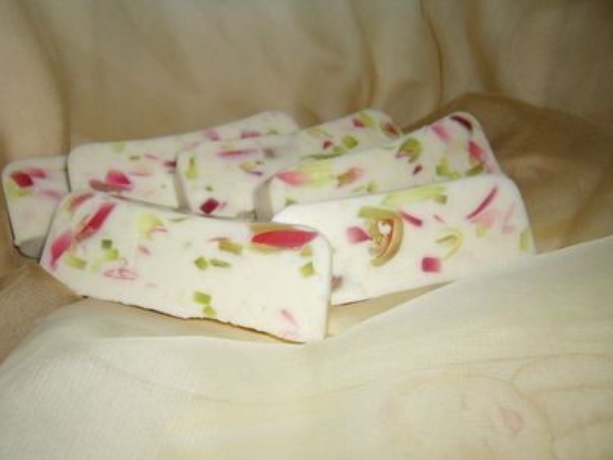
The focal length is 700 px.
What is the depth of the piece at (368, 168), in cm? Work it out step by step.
Endpoints: (254, 196), (491, 147)
True size ≈ 9.1 cm
Apparent size = √((491 − 254)² + (196 − 147)²) = 242 px
Depth = focal length × true size ÷ apparent size = 700 × 9.1 ÷ 242 = 26.3 cm
